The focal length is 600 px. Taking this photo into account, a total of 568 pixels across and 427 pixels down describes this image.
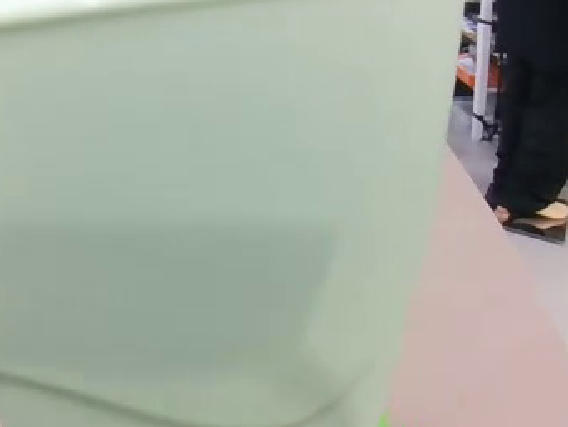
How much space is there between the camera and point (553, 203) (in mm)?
2065

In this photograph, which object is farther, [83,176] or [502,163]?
[502,163]

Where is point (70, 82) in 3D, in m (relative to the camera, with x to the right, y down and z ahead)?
(-0.018, -0.012, 0.049)

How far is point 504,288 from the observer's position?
31.0cm

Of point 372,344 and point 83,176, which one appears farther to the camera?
point 372,344

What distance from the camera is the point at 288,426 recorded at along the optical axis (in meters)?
0.079

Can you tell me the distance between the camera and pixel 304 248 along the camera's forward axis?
2.52 inches

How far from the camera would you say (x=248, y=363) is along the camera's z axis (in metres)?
0.070

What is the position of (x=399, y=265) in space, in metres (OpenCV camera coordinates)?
(0.015, 0.006, 0.076)

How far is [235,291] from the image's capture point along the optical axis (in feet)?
0.208

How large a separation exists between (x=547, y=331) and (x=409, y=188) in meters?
0.245

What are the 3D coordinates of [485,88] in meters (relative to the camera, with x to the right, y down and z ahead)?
(0.926, -0.566, 2.613)

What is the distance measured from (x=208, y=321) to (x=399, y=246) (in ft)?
0.085

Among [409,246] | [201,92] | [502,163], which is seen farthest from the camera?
[502,163]

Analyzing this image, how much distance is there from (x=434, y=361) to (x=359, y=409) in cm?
18.8

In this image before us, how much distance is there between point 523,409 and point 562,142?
188.2 cm

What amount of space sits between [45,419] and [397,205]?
54 millimetres

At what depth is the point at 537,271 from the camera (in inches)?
71.40

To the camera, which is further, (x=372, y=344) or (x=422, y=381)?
(x=422, y=381)

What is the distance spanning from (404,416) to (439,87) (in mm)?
196

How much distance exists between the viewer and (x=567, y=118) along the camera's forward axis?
183.6cm

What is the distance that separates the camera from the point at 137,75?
50 millimetres

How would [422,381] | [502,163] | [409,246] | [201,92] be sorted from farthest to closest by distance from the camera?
[502,163]
[422,381]
[409,246]
[201,92]
